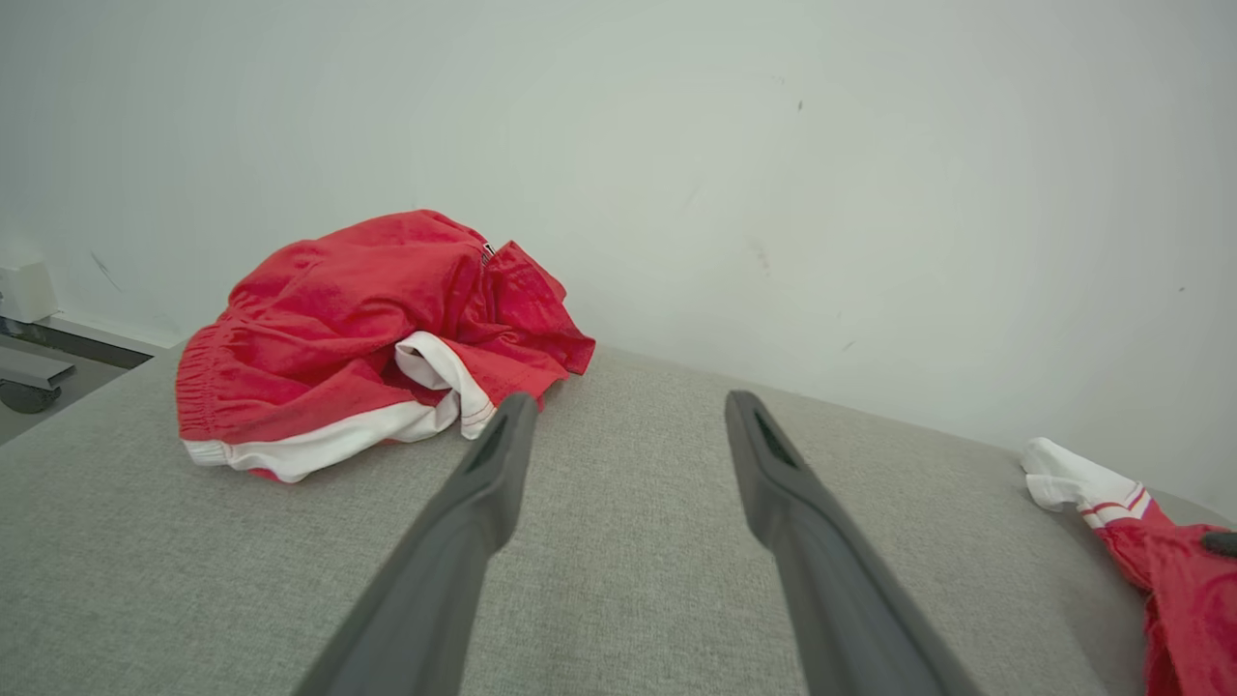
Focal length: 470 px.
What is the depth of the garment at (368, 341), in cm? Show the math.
Real size ≈ 20.6 cm
Opposite edges: (176, 388), (564, 294)
Size in pixels = √((564 − 176)² + (388 − 294)²) = 399 px
Distance from the camera = focal length × real size ÷ size in pixels = 470 × 20.6 ÷ 399 = 24.3 cm
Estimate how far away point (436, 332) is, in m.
0.275
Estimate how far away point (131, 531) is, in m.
0.184
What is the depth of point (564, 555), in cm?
21.7
